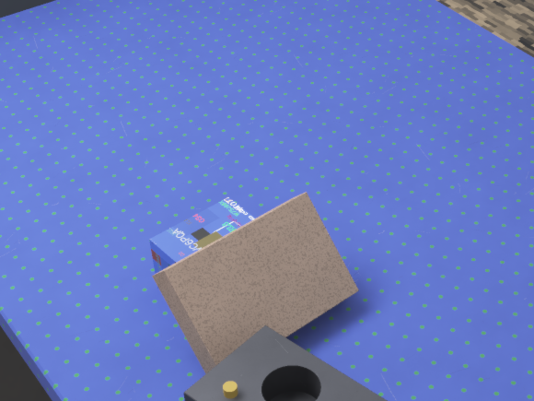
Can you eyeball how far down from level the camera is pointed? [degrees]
39
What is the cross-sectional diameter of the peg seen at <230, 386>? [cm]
0.9
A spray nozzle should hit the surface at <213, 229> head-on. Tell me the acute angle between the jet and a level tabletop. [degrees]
90
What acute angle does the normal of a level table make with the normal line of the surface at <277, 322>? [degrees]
46
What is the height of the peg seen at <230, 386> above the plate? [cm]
0.7
